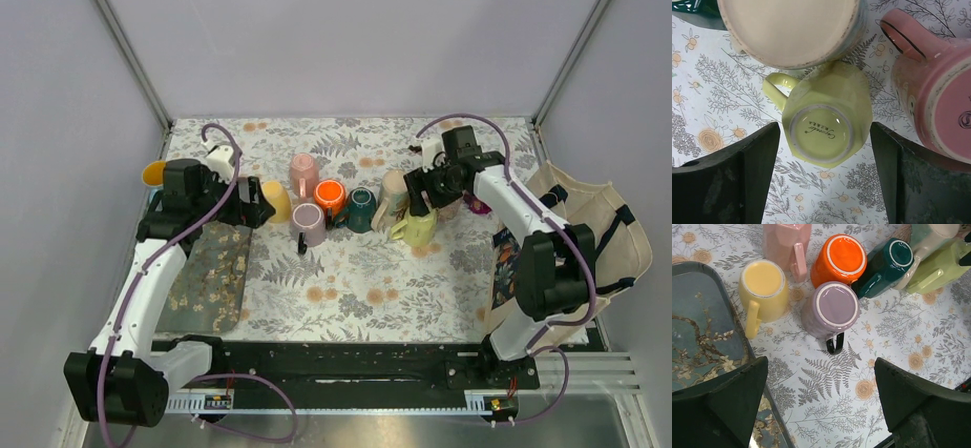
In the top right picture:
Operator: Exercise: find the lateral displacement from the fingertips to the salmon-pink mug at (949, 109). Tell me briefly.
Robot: From here, 8 cm right.
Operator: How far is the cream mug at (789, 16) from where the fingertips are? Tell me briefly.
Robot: Looks like 8 cm.
